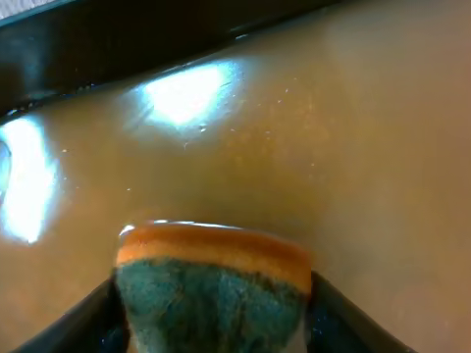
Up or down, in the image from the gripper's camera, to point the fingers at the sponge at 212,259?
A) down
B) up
B
